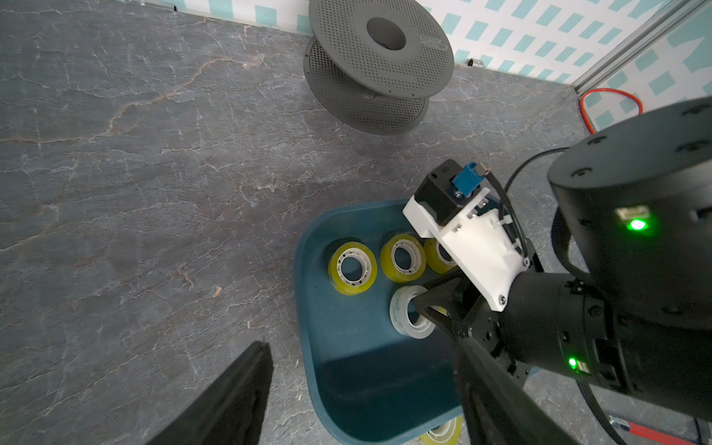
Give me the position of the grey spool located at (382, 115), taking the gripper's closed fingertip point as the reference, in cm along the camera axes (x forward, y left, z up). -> 26.0, -3.3, 18.4
